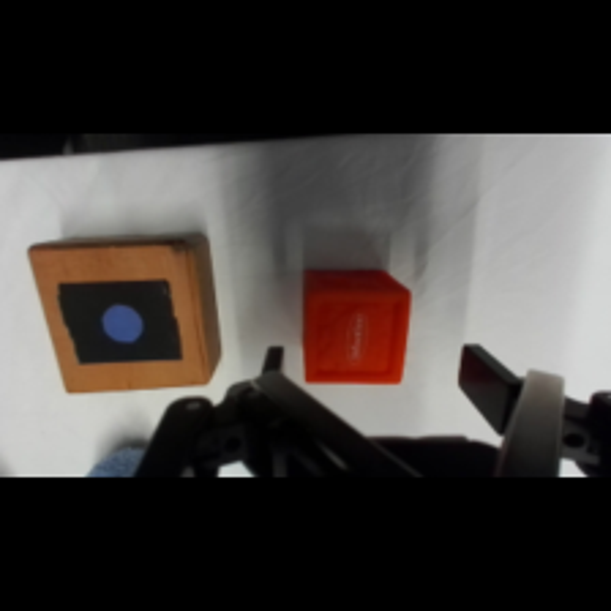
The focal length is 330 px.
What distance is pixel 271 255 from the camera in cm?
21.5

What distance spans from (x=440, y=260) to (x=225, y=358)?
0.162 metres

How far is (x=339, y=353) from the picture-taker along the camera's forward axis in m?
0.181

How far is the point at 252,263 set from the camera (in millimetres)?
216

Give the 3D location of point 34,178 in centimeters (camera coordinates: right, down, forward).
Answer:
(-16.3, -7.8, 19.7)

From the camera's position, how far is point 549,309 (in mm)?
231

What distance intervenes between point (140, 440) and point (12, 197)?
18.2 cm

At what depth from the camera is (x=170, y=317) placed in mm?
186

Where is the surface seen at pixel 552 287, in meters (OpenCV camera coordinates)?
(0.169, -0.015, 0.227)

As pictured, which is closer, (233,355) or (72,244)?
(72,244)

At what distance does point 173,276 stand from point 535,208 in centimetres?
22.8

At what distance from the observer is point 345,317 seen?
0.573 ft

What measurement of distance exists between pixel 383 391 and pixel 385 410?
16mm

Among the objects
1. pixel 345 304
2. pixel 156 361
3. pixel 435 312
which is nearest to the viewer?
pixel 345 304

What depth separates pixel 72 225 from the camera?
0.672 feet

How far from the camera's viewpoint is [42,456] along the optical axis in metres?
0.250

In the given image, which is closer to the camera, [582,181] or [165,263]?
[165,263]

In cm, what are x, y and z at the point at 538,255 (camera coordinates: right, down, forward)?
(15.5, -3.7, 22.1)

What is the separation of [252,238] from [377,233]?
8.1 centimetres

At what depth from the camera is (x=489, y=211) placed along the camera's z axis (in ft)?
0.696

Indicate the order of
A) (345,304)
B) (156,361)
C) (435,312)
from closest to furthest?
(345,304) < (156,361) < (435,312)

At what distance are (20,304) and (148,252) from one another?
0.116 m

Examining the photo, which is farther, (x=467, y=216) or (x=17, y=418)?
(x=17, y=418)
